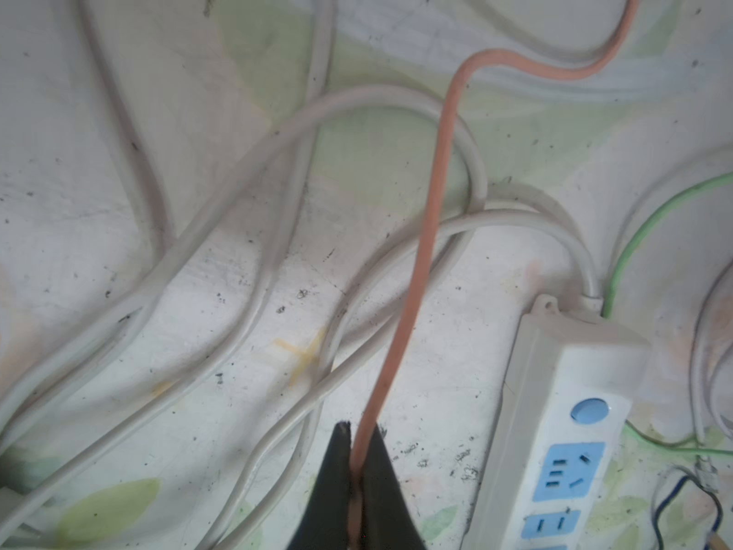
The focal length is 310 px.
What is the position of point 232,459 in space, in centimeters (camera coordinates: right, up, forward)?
(-6.6, -8.5, 15.4)

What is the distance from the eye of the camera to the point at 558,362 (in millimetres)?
139

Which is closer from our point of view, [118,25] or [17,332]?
[118,25]

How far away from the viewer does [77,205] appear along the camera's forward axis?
109 millimetres

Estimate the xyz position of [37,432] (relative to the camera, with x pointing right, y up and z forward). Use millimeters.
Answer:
(-141, -63, 130)

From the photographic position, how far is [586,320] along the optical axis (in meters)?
0.154

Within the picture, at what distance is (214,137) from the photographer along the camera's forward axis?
11.2cm

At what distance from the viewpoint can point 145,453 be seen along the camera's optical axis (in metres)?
0.144

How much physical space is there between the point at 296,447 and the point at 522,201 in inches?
6.12

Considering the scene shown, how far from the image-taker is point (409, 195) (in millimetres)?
133

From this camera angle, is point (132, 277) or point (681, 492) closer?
point (132, 277)

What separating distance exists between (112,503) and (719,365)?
1.155 ft

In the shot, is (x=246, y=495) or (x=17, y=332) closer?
(x=17, y=332)

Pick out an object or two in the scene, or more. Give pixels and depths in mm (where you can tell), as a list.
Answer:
- white power strip (595,367): 145 mm
- salmon-pink cable (426,248)

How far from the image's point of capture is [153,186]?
112mm

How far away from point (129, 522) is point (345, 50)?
0.737ft

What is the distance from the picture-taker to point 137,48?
99 millimetres

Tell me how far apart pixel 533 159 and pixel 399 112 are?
0.066 meters
